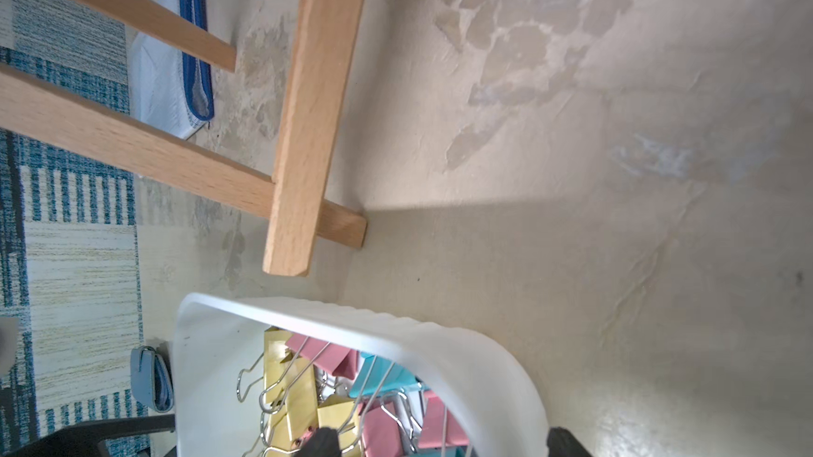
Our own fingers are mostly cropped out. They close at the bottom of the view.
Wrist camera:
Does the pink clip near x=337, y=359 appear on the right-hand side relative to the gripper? No
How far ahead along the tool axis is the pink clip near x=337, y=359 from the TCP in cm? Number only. 7.6
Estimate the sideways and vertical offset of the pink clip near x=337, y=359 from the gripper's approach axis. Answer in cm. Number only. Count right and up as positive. [-6.1, -3.4]
